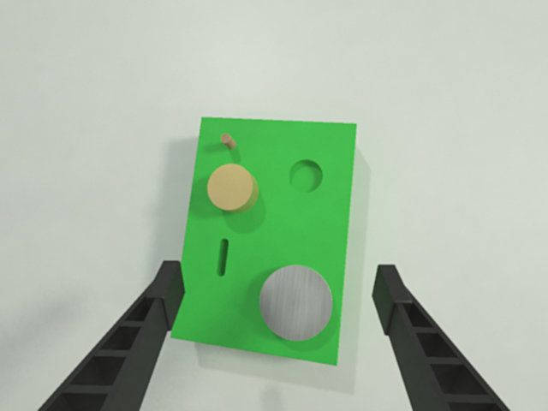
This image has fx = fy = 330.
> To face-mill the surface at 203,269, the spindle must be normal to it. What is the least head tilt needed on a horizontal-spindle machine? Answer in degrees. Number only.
90
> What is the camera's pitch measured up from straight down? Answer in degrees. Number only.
12
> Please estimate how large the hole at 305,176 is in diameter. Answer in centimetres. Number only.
2
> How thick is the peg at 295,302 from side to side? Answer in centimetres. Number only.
4
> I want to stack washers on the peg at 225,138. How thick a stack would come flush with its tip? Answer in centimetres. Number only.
1
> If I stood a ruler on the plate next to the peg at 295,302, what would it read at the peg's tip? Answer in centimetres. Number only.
1
